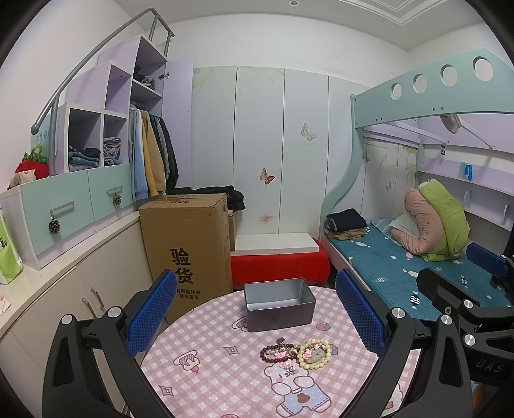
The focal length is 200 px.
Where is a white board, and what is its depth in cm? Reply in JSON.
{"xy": [259, 87], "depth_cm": 141.0}
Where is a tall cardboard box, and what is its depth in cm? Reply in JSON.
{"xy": [184, 230], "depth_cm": 94.4}
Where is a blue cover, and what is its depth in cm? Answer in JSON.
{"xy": [388, 276], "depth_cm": 96.3}
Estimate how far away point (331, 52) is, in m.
1.31
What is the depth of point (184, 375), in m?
0.25
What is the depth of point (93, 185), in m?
0.67
